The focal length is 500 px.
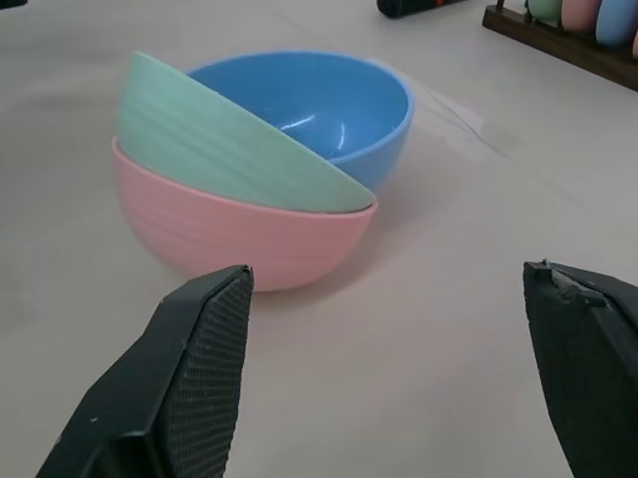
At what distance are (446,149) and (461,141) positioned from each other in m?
0.019

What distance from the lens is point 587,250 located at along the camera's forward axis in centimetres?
29.6

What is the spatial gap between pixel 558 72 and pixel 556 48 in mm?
39

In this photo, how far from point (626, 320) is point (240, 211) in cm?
15.3

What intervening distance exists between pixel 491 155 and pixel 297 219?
218 mm

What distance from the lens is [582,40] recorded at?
1.594 ft

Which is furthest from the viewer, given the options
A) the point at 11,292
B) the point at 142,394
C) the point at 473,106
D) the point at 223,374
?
the point at 473,106

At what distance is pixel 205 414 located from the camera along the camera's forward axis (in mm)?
72

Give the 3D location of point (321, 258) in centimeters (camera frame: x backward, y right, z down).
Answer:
(-22.7, 0.1, 0.9)

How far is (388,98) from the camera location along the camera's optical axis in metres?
0.290

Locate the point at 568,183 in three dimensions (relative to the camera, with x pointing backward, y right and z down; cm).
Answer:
(-34.5, 17.9, -4.0)

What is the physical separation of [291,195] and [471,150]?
217 millimetres

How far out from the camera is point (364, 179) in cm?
24.4

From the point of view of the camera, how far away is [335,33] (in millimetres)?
495

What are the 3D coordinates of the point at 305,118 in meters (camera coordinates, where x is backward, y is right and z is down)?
(-0.320, -0.009, -0.078)

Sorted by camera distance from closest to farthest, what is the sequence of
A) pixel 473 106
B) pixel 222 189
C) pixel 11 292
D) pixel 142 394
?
pixel 142 394
pixel 222 189
pixel 11 292
pixel 473 106

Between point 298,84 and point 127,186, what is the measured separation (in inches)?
5.45

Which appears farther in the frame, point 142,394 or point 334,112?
point 334,112

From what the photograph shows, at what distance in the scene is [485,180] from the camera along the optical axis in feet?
1.123

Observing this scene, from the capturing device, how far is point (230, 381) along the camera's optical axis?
3.38 inches

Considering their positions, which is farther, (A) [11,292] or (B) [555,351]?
(A) [11,292]

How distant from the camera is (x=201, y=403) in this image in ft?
0.230

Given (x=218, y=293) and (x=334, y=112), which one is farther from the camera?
(x=334, y=112)
